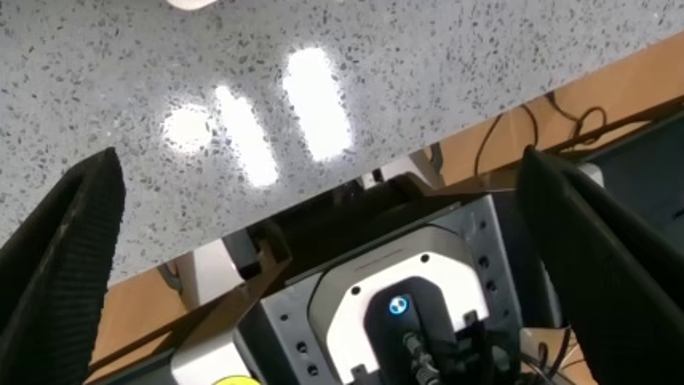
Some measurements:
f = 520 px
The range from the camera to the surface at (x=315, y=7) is 27.7 centimeters.
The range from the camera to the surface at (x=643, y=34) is 35.5 centimeters.
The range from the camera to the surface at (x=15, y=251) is 8.0 centimeters.
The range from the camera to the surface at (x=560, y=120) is 138.0 centimeters.
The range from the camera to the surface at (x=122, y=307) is 106.3 centimeters.
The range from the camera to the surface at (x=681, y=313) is 8.0 centimeters.
